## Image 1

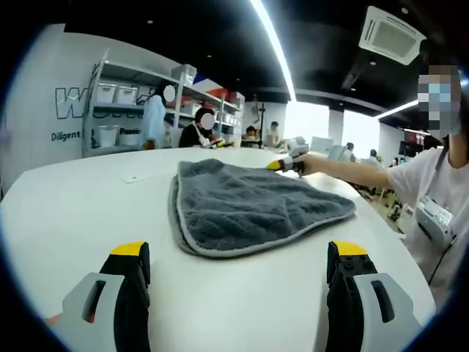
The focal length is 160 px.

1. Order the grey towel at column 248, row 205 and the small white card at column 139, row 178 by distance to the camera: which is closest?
the grey towel
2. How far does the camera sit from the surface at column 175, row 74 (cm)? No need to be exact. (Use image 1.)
roughly 239cm
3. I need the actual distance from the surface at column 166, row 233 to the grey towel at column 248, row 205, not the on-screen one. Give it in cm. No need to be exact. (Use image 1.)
roughly 12cm
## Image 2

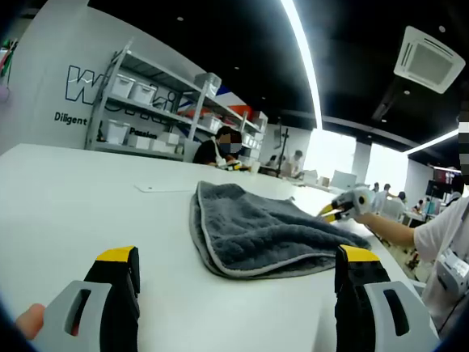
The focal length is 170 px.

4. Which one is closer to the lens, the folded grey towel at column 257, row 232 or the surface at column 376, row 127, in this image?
the folded grey towel at column 257, row 232
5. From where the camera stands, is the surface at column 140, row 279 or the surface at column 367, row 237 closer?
the surface at column 140, row 279
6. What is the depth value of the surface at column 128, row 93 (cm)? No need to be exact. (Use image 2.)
roughly 159cm
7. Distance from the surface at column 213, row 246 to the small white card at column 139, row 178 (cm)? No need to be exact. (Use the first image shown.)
roughly 32cm
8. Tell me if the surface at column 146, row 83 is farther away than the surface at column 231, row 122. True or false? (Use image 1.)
false
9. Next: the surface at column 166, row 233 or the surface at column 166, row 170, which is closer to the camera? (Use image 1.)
the surface at column 166, row 233
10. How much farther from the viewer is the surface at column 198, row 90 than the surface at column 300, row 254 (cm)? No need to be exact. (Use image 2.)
roughly 232cm
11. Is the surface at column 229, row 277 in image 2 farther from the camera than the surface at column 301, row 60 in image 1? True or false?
false
